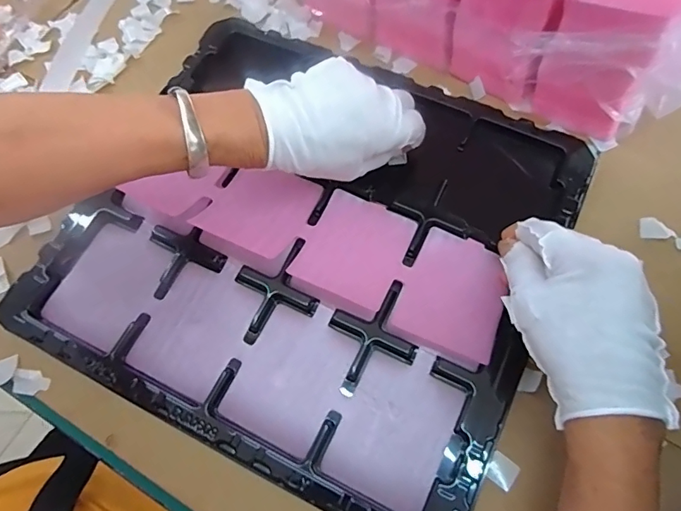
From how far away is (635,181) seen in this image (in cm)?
38.8

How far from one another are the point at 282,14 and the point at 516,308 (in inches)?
14.56

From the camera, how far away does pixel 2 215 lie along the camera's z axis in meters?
0.27

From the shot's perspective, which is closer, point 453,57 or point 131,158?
point 131,158

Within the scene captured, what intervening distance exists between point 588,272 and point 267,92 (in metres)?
0.24

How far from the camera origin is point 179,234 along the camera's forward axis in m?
0.39

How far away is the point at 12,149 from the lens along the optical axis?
0.25 m

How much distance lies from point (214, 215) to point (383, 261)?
0.13 m

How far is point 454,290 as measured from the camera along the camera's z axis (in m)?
0.35

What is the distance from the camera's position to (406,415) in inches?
12.99

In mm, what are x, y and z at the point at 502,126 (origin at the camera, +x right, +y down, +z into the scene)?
(138, -110, 400)

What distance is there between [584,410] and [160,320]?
29.3 centimetres

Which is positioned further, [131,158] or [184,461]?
[184,461]

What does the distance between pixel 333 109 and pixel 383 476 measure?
0.25 metres

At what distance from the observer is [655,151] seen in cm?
39.5

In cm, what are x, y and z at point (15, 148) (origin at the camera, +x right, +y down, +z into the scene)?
(-16.7, -5.5, 24.9)

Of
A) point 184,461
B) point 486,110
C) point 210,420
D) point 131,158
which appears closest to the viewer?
point 131,158

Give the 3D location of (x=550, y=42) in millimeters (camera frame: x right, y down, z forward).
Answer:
(159, -161, 355)

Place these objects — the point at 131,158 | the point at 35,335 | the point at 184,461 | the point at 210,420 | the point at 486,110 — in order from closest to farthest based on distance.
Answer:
1. the point at 131,158
2. the point at 210,420
3. the point at 35,335
4. the point at 486,110
5. the point at 184,461

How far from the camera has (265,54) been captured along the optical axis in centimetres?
44.8

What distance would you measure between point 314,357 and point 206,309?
9.2 cm

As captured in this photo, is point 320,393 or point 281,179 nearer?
point 320,393

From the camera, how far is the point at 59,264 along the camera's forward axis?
38.3 centimetres
